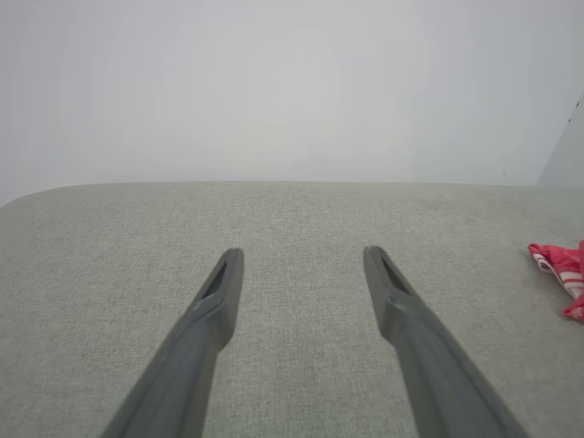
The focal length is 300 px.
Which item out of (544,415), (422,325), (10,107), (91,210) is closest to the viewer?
(422,325)

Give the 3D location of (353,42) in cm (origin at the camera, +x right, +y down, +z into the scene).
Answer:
(10.3, -29.6, 48.7)

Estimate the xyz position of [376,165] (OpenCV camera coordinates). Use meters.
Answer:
(0.181, -0.114, 0.630)

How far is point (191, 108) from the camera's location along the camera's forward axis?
527 millimetres

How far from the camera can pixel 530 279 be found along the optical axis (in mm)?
264

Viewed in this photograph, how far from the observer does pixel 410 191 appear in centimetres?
41.7

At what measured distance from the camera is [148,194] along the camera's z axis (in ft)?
1.319

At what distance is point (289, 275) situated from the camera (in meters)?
0.263

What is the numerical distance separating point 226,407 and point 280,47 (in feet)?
1.616

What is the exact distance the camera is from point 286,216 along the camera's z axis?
34.7 centimetres

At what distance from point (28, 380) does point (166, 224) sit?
0.176 metres

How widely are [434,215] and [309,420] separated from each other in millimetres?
272

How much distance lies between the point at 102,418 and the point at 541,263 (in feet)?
1.196

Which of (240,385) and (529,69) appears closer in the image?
(240,385)

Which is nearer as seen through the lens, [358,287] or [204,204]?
[358,287]

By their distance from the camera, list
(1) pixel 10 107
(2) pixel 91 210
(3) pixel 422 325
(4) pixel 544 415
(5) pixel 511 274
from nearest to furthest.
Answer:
(3) pixel 422 325
(4) pixel 544 415
(5) pixel 511 274
(2) pixel 91 210
(1) pixel 10 107

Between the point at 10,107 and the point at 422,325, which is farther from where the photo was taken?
the point at 10,107

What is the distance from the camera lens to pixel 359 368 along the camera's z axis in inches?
7.75

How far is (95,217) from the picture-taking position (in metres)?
0.352

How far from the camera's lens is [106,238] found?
0.314 meters

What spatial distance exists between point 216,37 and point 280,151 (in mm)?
218

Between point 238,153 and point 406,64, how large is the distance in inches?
13.69

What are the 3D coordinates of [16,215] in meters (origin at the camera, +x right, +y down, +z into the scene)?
(-0.334, -0.005, 0.368)
